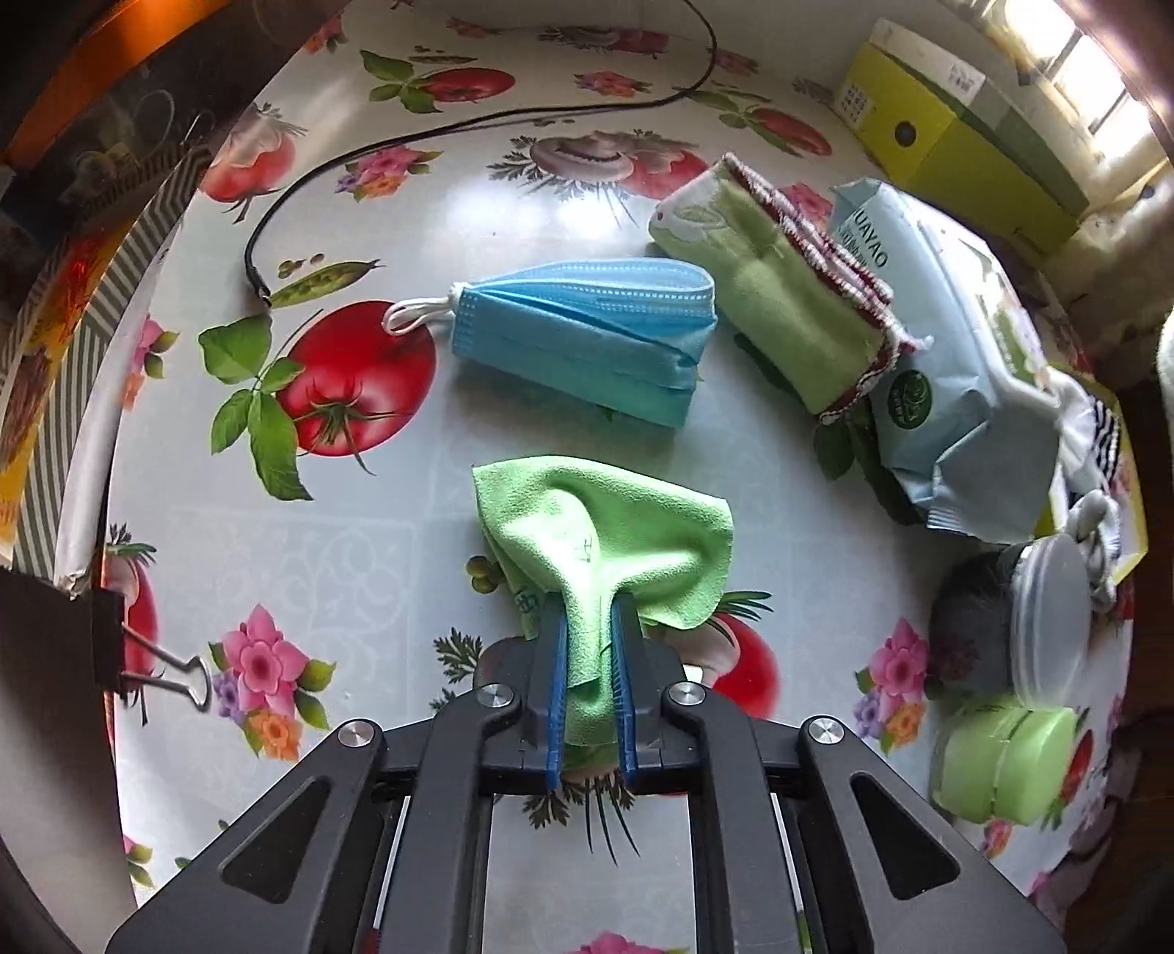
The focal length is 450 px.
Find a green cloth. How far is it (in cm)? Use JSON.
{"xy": [585, 531], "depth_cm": 12.6}
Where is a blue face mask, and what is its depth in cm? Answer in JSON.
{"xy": [613, 332], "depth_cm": 13.4}
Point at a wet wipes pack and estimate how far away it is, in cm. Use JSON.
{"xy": [968, 412], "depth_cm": 11.7}
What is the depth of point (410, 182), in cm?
18.0
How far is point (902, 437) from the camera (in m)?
0.144
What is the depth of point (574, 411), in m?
0.156
